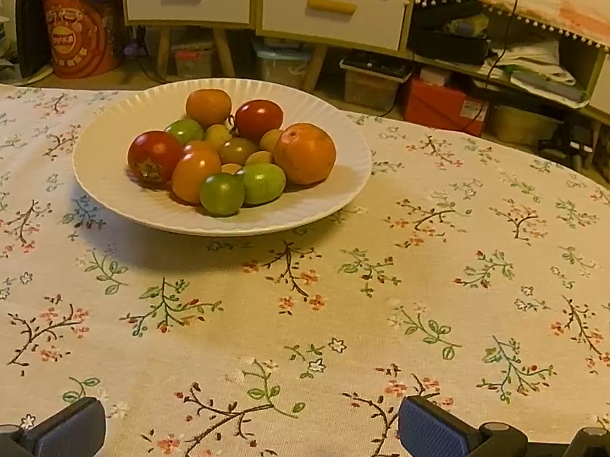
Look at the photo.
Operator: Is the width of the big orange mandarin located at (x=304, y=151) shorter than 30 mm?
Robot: no
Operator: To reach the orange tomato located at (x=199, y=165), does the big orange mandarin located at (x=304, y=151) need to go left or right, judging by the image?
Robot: left
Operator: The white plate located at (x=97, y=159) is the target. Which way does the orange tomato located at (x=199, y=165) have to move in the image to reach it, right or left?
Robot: left
